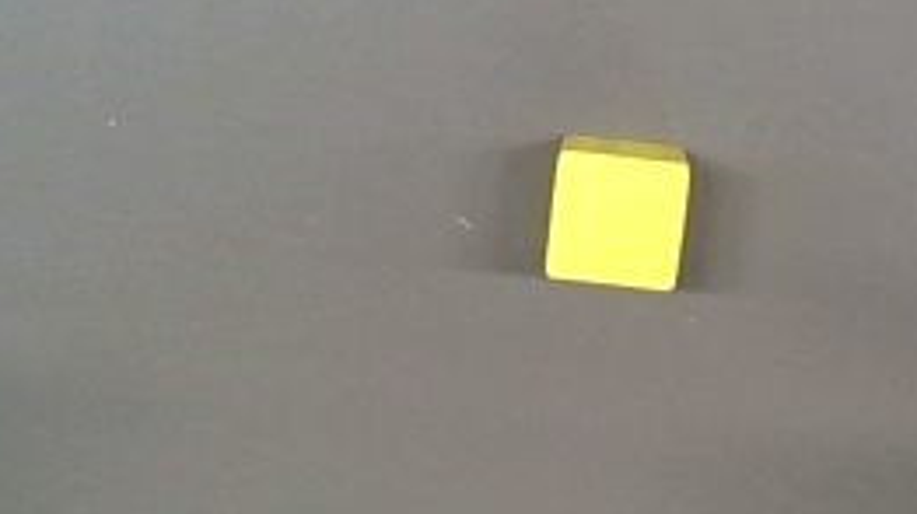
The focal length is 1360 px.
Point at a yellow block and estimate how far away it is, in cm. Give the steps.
Location: (617, 190)
Edges: (611, 286), (626, 140)
Apparent size = sqrt((626 - 611)^2 + (286 - 140)^2) = 147 px
True size ≈ 5.7 cm
Distance = focal length * true size / apparent size = 1360 * 5.7 / 147 = 52.7 cm
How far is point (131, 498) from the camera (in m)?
0.581
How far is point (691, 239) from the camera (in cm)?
56.1
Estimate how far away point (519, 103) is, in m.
0.554
